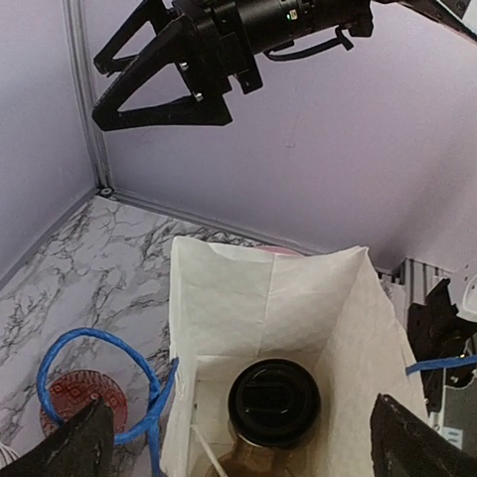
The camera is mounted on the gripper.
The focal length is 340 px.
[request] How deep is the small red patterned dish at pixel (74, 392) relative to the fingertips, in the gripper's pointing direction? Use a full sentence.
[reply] Only counting the approach direction, the small red patterned dish at pixel (74, 392) is forward of the fingertip plane by 20.6 centimetres.
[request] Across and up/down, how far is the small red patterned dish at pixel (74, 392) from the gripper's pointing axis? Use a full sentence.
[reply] To center the small red patterned dish at pixel (74, 392) on the tool axis, the gripper moves 22.3 centimetres left and 25.4 centimetres down.
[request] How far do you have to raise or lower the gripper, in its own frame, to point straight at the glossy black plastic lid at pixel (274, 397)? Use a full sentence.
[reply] The TCP, moving up or down in the gripper's own frame to center on the glossy black plastic lid at pixel (274, 397), needs to go 16.4 centimetres down.
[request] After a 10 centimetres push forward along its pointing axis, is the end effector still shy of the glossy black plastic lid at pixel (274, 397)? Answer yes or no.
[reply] yes
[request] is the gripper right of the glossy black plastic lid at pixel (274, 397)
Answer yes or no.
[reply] no
